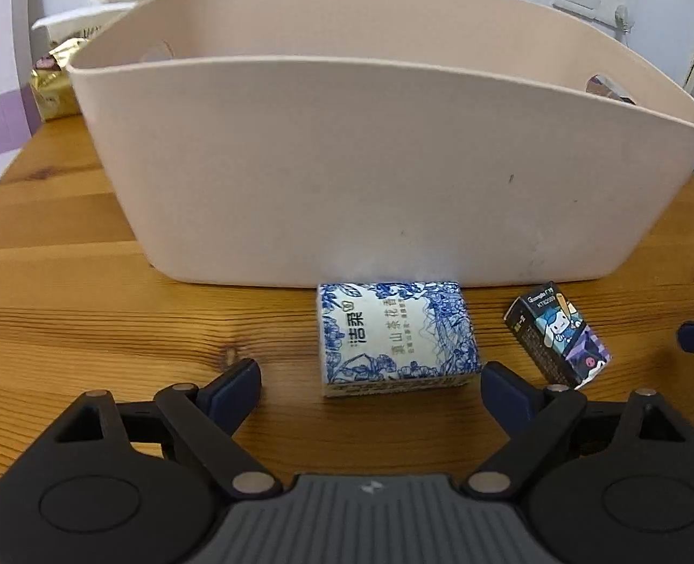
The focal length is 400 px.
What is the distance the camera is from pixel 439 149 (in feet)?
0.383

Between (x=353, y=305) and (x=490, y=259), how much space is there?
0.206 feet

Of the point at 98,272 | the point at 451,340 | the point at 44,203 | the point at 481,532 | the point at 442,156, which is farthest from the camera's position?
the point at 44,203

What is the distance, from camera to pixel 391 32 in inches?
9.99

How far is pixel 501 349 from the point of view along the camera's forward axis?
6.96 inches

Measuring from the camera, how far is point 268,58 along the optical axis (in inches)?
3.59

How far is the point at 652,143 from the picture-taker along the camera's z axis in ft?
0.368

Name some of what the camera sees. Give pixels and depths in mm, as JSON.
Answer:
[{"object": "gold packet", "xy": [56, 79], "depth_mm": 276}, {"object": "large beige bin", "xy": [383, 155], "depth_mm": 118}, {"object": "small dark cartoon-printed carton", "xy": [559, 343], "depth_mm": 154}, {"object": "blue-and-white patterned box", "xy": [397, 338], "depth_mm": 155}]

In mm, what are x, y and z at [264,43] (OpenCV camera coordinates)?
(-63, -173, 253)

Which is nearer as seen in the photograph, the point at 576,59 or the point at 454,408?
the point at 454,408

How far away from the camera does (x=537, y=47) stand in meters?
0.252

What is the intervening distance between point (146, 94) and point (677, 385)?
10.89 inches

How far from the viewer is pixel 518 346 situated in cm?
17.7

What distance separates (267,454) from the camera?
144 mm

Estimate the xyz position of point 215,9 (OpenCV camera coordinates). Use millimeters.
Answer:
(-95, -187, 222)

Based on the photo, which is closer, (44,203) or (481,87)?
(481,87)

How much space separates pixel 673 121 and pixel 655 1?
2.219 feet

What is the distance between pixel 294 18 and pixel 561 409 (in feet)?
0.935
